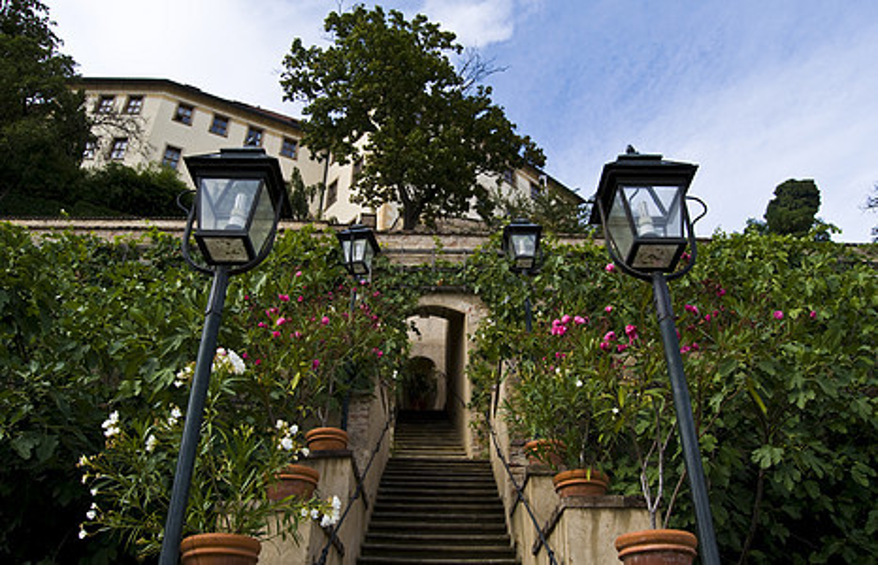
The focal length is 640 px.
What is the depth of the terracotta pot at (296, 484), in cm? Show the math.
Opposite edges: (269, 486), (317, 486)
Real span ≈ 33.7 cm
Span in the image = 317 − 269 = 48 px
Distance from the camera = focal length × real span / span in the image = 640 × 33.7 / 48 = 449.3 cm
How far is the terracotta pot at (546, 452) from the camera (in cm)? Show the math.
Opposite edges: (523, 451), (564, 451)
Real span ≈ 32.6 cm
Span in the image = 564 − 523 = 41 px
Distance from the camera = focal length × real span / span in the image = 640 × 32.6 / 41 = 508.9 cm
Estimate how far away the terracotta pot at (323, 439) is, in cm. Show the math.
Opposite edges: (305, 439), (348, 439)
Real span ≈ 37.8 cm
Span in the image = 348 − 305 = 43 px
Distance from the camera = focal length × real span / span in the image = 640 × 37.8 / 43 = 562.6 cm
